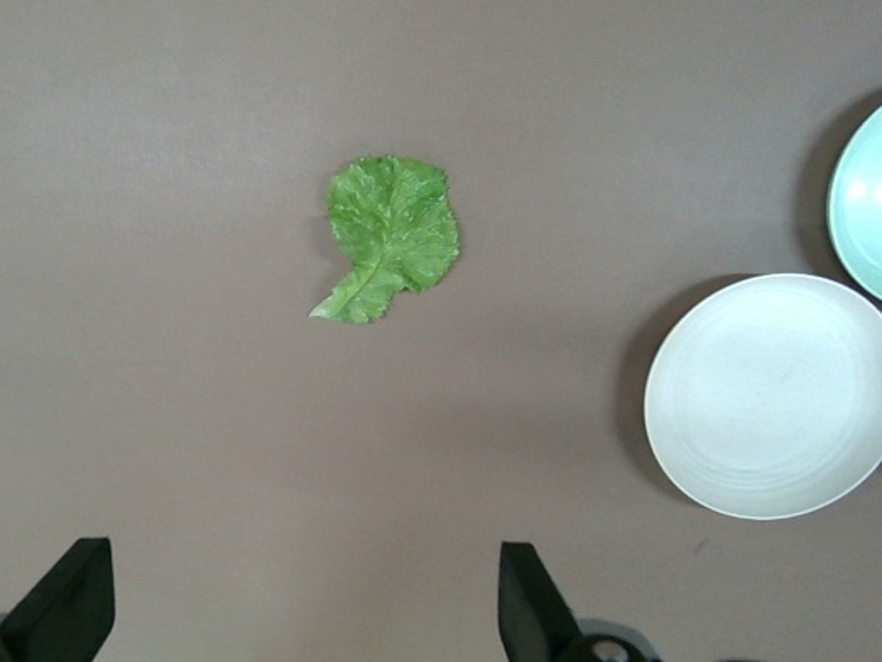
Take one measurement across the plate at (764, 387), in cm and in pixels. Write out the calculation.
Physical size ≈ 22.4 cm
Edge pixels: (762, 276), (762, 517)
Apparent size = 517 − 276 = 241 px
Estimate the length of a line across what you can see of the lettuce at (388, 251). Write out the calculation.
Physical size ≈ 14.2 cm
Edge pixels: (380, 314), (402, 157)
Apparent size = √((402 − 380)² + (314 − 157)²) = 159 px
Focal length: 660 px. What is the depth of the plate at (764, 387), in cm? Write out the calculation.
Distance = focal length × physical size / apparent size = 660 × 22.4 / 241 = 61.3 cm
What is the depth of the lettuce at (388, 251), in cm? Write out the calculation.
Distance = focal length × physical size / apparent size = 660 × 14.2 / 159 = 58.9 cm
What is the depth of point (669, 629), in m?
0.648
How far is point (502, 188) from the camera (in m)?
0.584
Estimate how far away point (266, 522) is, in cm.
65.0
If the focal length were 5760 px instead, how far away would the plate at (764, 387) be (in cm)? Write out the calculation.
Distance = focal length × physical size / apparent size = 5760 × 22.4 / 241 = 535.4 cm
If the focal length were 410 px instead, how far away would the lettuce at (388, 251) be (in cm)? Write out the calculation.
Distance = focal length × physical size / apparent size = 410 × 14.2 / 159 = 36.6 cm
